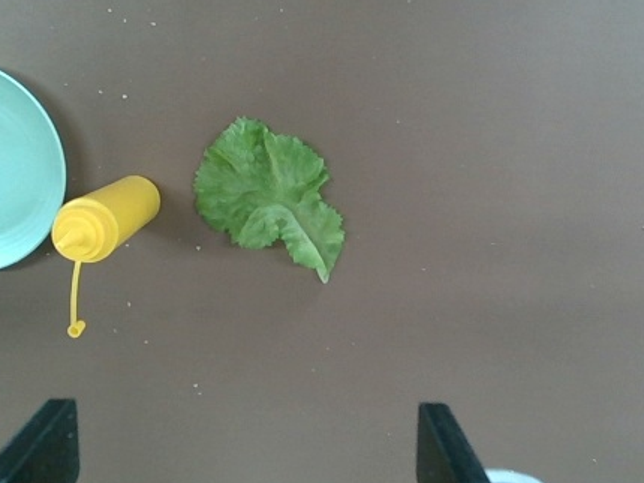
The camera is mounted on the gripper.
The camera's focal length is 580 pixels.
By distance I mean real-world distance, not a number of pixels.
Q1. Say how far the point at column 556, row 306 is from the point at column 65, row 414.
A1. about 533 mm

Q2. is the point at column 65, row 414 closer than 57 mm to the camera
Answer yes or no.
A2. no

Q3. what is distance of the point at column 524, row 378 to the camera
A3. about 605 mm

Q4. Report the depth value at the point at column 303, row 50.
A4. about 516 mm

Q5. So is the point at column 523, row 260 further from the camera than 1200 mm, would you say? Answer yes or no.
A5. no

